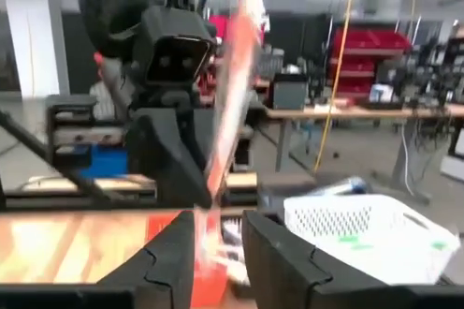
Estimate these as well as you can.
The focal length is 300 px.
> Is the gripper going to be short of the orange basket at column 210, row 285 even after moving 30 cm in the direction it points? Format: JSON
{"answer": false}
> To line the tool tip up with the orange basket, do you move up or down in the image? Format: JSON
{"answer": "down"}
